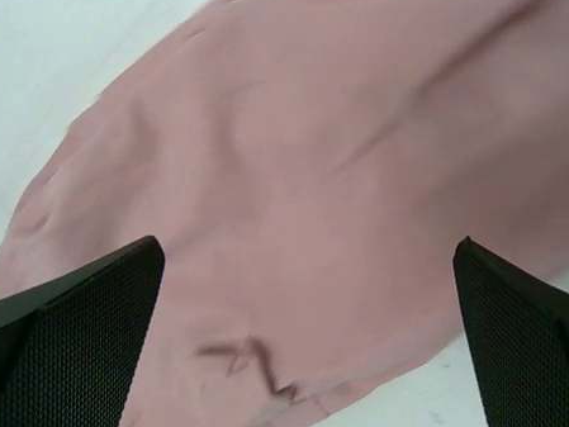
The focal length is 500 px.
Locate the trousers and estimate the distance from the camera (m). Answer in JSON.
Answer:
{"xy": [352, 134], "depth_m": 0.250}

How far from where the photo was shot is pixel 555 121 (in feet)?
0.659

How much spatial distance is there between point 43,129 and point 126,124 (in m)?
0.113

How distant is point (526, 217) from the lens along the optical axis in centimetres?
21.9

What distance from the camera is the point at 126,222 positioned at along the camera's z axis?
33.9 cm

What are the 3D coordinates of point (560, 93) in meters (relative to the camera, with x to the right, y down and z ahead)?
(0.116, -0.051, 0.197)

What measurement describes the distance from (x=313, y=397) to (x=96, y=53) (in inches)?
10.66

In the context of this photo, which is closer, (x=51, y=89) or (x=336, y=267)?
(x=336, y=267)

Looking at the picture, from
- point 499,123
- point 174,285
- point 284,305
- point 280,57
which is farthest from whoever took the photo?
point 174,285

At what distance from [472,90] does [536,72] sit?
28mm

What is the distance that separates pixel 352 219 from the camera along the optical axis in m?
0.271

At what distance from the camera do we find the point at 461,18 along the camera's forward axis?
0.204 metres

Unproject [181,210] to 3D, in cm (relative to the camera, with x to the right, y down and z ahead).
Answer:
(-6.5, -0.2, 32.4)

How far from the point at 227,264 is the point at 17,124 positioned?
0.688 feet

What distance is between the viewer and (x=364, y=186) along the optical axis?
0.259 m

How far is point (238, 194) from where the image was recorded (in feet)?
0.998

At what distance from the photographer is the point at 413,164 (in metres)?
0.241

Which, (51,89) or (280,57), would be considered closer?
(280,57)
